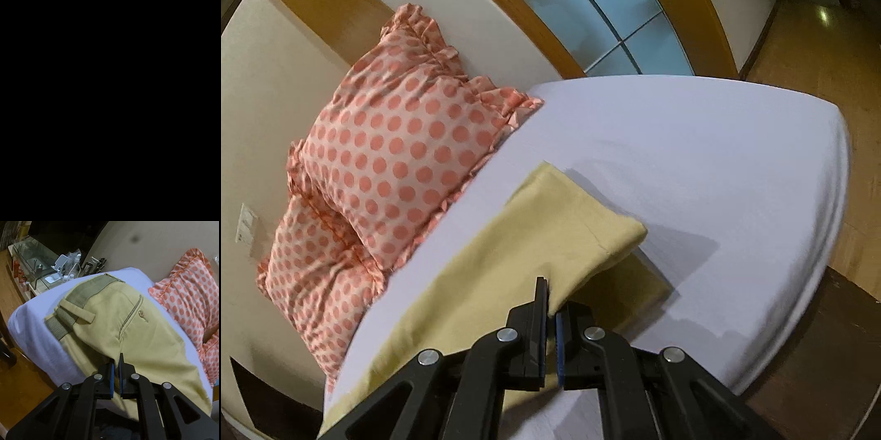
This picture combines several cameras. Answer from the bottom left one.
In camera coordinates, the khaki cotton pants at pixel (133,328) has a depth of 15.9 centimeters.
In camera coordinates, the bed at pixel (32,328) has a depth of 13.1 centimeters.
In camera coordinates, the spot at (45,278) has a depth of 50.9 centimeters.
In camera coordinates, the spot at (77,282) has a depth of 19.1 centimeters.
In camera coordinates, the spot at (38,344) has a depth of 13.6 centimeters.
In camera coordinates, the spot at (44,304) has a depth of 13.8 centimeters.
